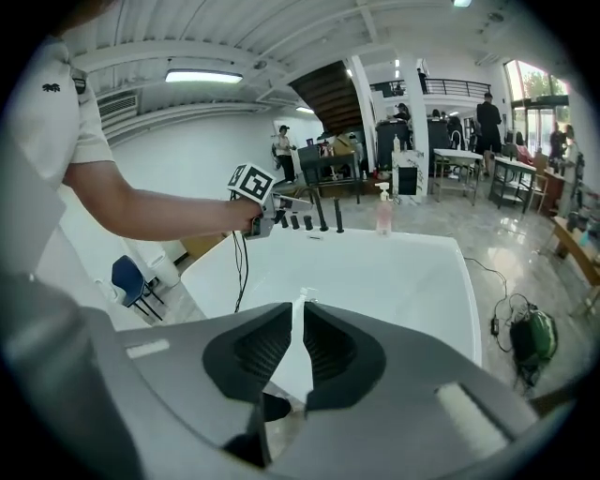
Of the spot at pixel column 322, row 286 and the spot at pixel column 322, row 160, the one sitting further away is the spot at pixel column 322, row 160.
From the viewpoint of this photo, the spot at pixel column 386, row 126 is 1.9 m away.
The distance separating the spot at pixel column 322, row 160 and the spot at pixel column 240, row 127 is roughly 2.5 m.
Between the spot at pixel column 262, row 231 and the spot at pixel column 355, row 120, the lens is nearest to the spot at pixel column 262, row 231.
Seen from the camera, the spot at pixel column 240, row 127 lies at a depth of 2.9 m.
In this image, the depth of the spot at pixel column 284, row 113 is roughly 4.0 m.
